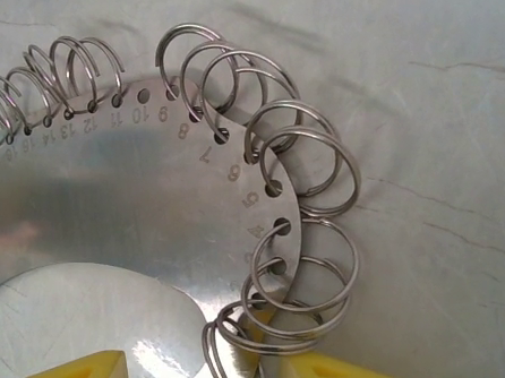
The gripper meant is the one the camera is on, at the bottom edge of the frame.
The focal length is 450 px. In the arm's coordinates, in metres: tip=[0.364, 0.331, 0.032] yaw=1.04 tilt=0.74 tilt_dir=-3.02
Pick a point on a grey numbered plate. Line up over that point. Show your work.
Grey numbered plate: at (129, 187)
Going straight down, the gripper lands at: (237, 355)
Error right in the picture ≈ -0.034 m
Error up in the picture ≈ 0.045 m
Picture right, in the arm's axes = (cos(yaw), sin(yaw)) = (cos(1.04), sin(1.04)) = (0.506, 0.862)
Picture up, in the arm's axes = (-sin(yaw), cos(yaw)) = (-0.862, 0.506)
Move = error right × picture right + error up × picture up = -0.034 × (0.506, 0.862) + 0.045 × (-0.862, 0.506) = (-0.056, -0.007) m
Goal = tip + move = (0.364, 0.331) + (-0.056, -0.007) = (0.308, 0.324) m
Length of the move = √((-0.056)² + (-0.007)²) = 0.056 m
Lined up already (within 0.02 m)? 0.056 ≥ 0.02, so no
